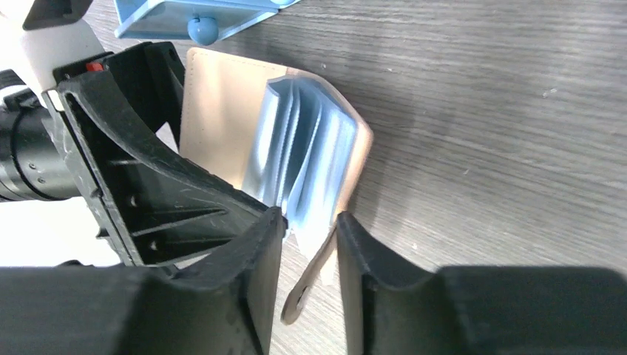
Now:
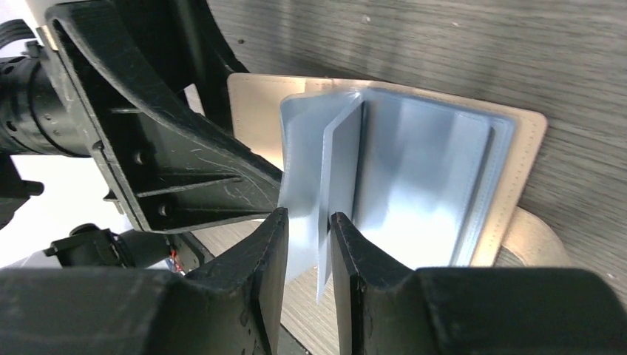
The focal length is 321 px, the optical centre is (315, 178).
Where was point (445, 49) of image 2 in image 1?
[384, 89]
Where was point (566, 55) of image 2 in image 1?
[469, 91]
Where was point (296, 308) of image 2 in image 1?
[277, 332]
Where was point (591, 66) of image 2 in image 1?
[487, 99]
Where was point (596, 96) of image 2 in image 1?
[494, 122]
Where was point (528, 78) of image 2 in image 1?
[446, 110]
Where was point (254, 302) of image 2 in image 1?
on the gripper
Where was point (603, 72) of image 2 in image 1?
[495, 104]
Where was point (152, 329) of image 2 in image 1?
on the gripper
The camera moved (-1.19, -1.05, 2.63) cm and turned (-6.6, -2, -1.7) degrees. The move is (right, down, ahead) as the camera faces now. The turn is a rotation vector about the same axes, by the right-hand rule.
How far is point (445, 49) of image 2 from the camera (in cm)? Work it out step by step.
Match in image 1: (384, 89)
Lens distortion: small
Without the rotation = (384, 89) rotated by (6.6, 2, 1.7) degrees = (402, 49)
Parallax in x = 402 - 445 = -43 px
Pixels from centre = 402 - 315 = 87 px
Depth = (focal length · move right - pixels from centre · move ahead) / parallax = (321 · (-1.19) - 87 · 2.63) / (-43) = (-381.99 - 228.81) / (-43) = -610.8 / (-43) = 14.2 cm
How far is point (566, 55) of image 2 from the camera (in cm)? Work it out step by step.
Match in image 1: (469, 91)
Lens distortion: small
Without the rotation = (469, 91) rotated by (6.6, 2, 1.7) degrees = (493, 53)
Parallax in x = 493 - 566 = -73 px
Pixels from centre = 493 - 315 = 178 px
Depth = (focal length · move right - pixels from centre · move ahead) / parallax = (321 · (-1.19) - 178 · 2.63) / (-73) = (-381.99 - 468.14) / (-73) = -850.13 / (-73) = 11.6 cm
